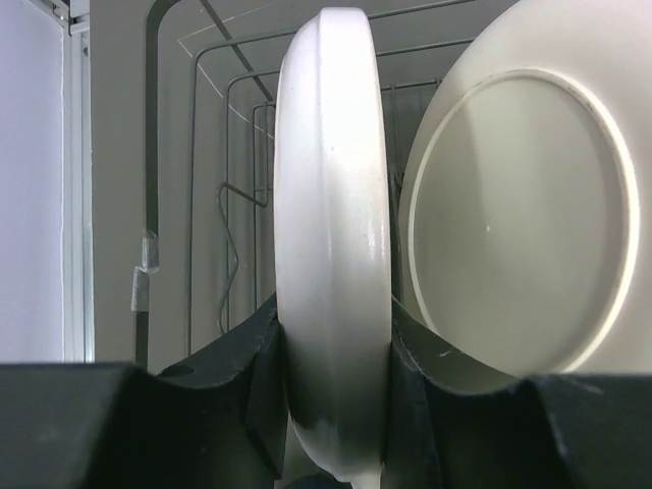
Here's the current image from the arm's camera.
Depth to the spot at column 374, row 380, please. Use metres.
The spot at column 374, row 380 lies at roughly 0.097 m from the camera.
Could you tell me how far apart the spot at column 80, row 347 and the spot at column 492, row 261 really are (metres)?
Measured in 3D, the distance from the spot at column 80, row 347 to the spot at column 492, row 261 is 0.354 m.
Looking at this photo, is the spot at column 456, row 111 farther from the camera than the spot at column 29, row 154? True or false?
false
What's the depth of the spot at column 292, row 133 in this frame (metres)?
Along the camera's viewing axis, the spot at column 292, row 133 is 0.099 m out.
